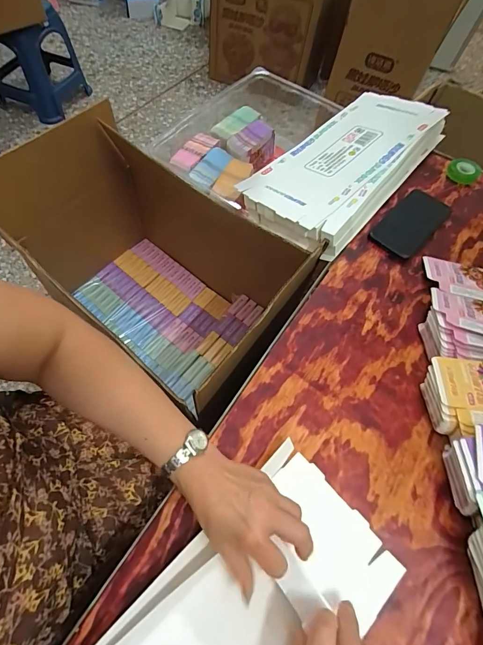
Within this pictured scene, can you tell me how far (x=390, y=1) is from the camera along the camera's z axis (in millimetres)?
1131

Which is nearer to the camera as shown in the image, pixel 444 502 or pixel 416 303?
pixel 444 502

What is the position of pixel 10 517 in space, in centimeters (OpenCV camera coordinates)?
(-14.9, 12.3, 23.0)

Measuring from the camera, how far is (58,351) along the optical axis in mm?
310

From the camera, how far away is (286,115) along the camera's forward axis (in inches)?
64.54

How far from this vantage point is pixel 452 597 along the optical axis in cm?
42.5

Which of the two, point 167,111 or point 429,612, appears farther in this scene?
point 167,111

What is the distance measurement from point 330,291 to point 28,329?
16.90 inches

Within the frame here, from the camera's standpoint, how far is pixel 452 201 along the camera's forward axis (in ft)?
2.222

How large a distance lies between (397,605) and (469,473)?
15.7 cm

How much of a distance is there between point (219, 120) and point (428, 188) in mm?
497

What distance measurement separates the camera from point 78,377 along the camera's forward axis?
0.324 meters

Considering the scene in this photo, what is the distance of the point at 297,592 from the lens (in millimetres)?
389

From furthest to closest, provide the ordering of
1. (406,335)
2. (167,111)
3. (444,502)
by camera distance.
(167,111)
(406,335)
(444,502)

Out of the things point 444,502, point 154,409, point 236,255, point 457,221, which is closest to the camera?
point 154,409

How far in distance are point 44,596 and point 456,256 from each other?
721mm

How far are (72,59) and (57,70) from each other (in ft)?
0.410

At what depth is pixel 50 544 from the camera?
354 mm

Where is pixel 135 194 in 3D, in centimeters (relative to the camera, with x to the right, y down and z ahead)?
(-29.7, -36.2, 93.0)

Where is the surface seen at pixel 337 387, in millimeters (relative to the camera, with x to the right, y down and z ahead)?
(128, 84, 504)

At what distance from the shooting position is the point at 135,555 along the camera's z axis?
0.405 m

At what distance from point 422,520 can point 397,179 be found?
532 mm

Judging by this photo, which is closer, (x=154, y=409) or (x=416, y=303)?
(x=154, y=409)
